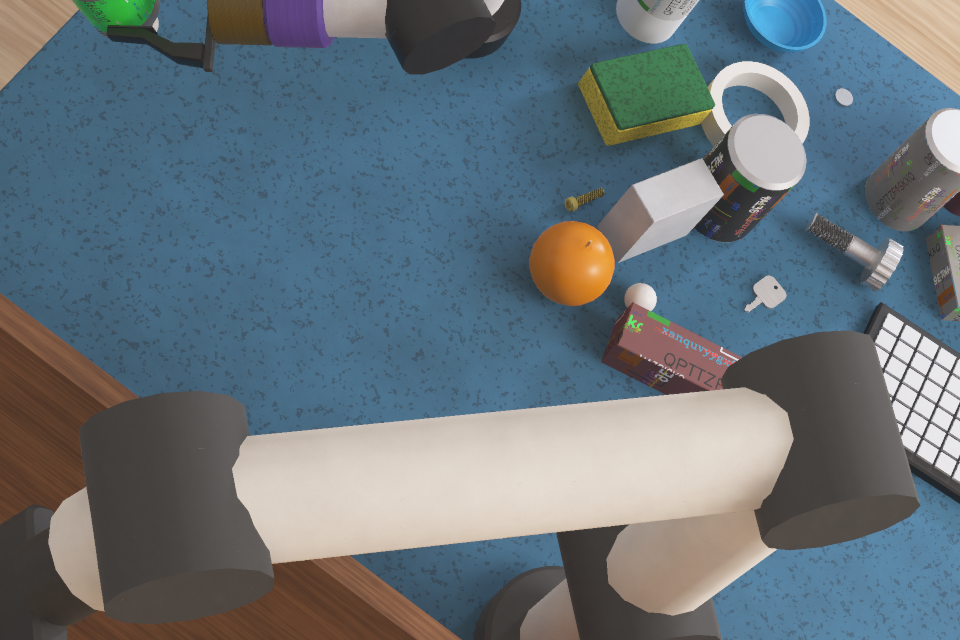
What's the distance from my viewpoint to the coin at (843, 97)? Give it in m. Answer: 2.18 metres
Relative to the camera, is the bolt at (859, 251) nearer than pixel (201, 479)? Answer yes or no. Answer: no
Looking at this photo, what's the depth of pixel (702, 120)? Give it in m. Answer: 2.10 metres
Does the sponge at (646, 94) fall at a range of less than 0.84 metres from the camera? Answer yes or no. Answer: no
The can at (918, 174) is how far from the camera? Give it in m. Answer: 2.06 metres
